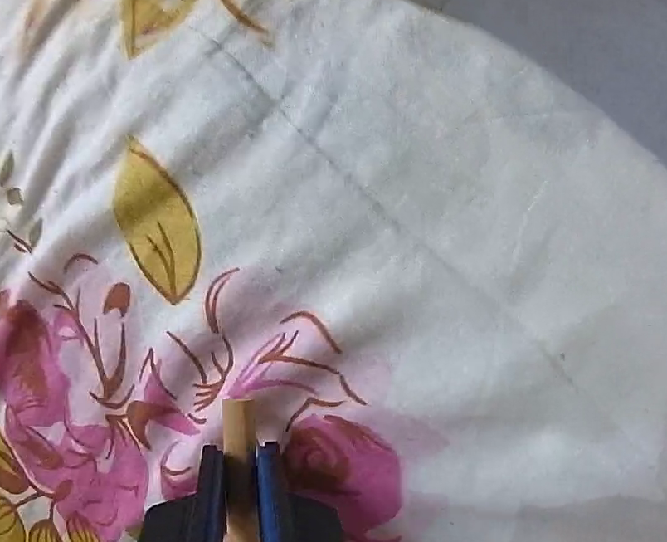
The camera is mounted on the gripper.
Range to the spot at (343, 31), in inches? 5.4
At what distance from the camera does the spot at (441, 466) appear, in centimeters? 11.8
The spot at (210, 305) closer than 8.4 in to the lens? Yep.
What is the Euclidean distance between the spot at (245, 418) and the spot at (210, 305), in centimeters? 3.2
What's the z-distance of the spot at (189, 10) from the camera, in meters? 0.147
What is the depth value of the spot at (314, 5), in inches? 5.5
